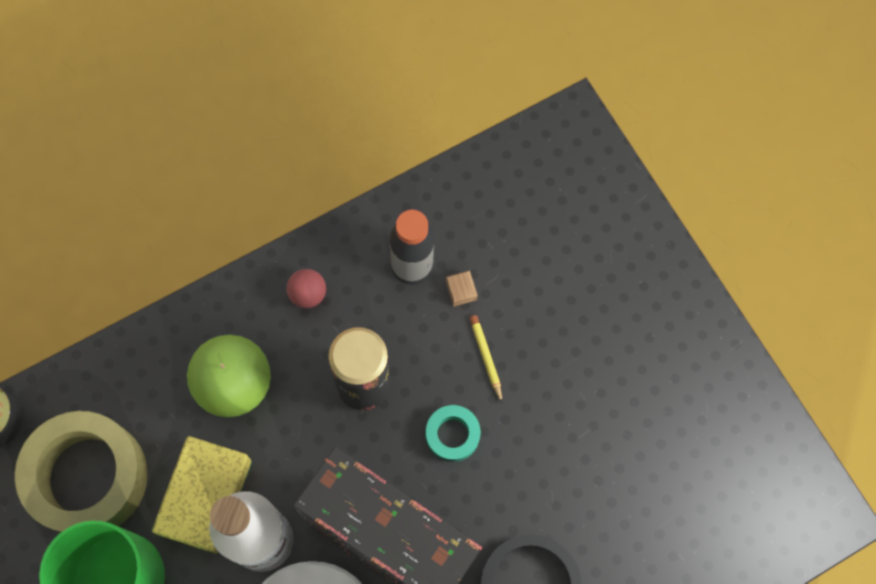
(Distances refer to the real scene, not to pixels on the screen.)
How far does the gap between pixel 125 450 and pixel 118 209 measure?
2.907ft

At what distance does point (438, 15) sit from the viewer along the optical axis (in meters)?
2.074

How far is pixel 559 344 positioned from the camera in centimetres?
124.1

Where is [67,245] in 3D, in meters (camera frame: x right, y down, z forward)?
(-0.597, -0.076, 1.941)

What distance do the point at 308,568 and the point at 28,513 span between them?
268 mm

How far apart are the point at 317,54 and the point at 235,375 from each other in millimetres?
1020

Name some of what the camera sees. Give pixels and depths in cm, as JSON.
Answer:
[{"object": "pen", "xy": [485, 355], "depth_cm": 122.7}, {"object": "sponge", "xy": [199, 491], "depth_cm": 115.3}]

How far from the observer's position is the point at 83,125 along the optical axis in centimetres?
200.1

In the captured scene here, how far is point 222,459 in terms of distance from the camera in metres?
1.162

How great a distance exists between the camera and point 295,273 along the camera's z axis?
4.014 ft

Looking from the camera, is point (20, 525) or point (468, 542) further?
point (20, 525)

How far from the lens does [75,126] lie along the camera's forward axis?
2.000 m

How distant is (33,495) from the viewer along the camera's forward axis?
113.7 cm

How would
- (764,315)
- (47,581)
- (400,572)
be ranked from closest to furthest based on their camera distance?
(400,572) → (47,581) → (764,315)

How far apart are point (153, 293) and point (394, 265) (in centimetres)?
81.5

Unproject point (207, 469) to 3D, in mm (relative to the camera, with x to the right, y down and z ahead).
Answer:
(-221, 171, 1159)

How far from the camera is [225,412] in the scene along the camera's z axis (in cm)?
116.5

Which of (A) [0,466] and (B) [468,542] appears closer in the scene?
(B) [468,542]
